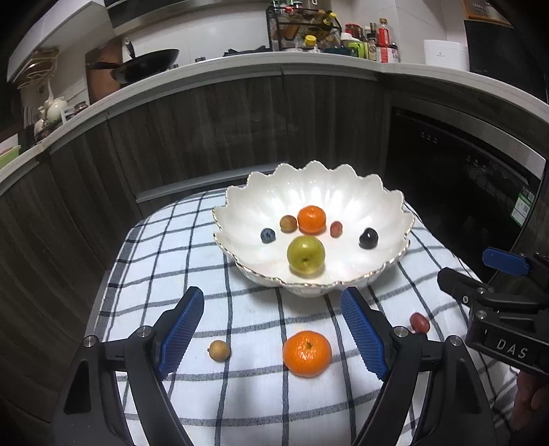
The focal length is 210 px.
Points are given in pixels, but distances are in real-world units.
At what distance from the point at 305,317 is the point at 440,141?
0.615 metres

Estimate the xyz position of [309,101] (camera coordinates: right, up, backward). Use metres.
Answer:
(0.126, 0.432, -0.587)

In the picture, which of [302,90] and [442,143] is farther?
[302,90]

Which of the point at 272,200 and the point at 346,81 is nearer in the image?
the point at 272,200

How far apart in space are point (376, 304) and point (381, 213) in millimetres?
155

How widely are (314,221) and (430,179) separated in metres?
0.518

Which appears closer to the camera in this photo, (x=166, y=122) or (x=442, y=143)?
(x=442, y=143)

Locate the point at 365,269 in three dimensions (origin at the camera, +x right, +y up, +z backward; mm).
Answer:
(123, -47, -254)

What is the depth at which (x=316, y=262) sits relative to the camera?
0.810 ft

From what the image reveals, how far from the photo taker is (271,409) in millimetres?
146

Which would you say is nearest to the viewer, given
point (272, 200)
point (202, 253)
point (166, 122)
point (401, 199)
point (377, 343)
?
point (377, 343)

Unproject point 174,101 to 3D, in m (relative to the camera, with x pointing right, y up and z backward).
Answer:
(-0.298, 0.404, -0.505)

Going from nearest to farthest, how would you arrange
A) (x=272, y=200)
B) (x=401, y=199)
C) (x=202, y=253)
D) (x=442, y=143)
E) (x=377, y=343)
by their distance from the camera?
1. (x=377, y=343)
2. (x=401, y=199)
3. (x=202, y=253)
4. (x=272, y=200)
5. (x=442, y=143)

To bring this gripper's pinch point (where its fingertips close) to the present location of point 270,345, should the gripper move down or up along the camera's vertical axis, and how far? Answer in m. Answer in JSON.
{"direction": "down", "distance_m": 0.085}

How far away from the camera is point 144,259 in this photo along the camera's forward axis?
31.8 cm

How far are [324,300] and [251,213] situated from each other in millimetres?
190

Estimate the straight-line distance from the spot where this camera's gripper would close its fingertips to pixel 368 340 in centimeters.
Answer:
7.0

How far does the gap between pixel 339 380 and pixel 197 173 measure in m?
0.703

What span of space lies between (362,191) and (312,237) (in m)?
0.166

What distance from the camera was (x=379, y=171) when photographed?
30.53 inches

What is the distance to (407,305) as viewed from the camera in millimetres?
211

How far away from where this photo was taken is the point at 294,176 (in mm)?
394

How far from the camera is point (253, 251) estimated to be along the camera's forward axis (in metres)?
0.301

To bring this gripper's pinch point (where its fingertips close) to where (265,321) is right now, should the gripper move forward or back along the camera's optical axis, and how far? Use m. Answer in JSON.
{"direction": "forward", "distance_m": 0.097}

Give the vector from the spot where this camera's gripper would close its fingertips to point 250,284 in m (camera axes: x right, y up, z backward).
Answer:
(-0.027, -0.033, -0.141)

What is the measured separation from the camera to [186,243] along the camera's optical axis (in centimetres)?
34.4

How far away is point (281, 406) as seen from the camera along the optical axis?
0.148m
